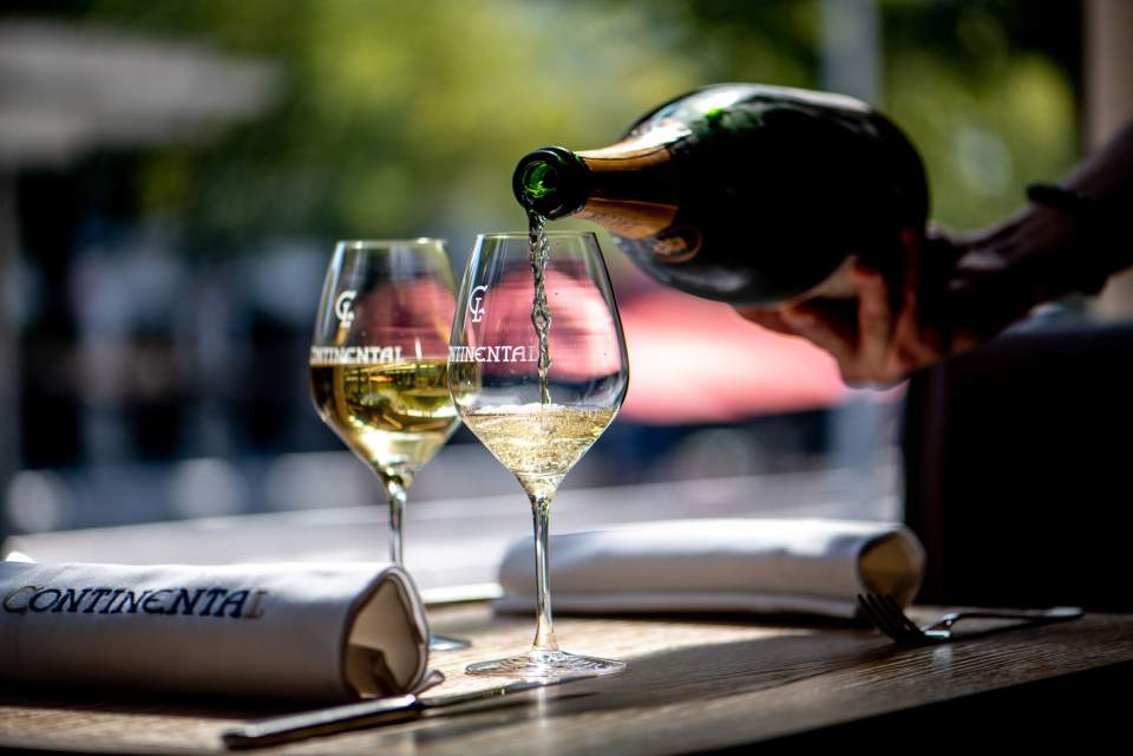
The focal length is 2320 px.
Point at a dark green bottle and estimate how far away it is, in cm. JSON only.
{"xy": [744, 190], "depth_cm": 120.9}
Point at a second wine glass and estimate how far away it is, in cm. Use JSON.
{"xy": [388, 363], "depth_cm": 118.3}
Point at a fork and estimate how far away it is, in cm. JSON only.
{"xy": [943, 626], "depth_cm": 113.8}
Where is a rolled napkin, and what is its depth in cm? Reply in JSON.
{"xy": [719, 568], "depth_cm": 122.9}
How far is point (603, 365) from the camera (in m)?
1.068
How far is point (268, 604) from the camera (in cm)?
98.4
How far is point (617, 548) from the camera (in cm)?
127.0
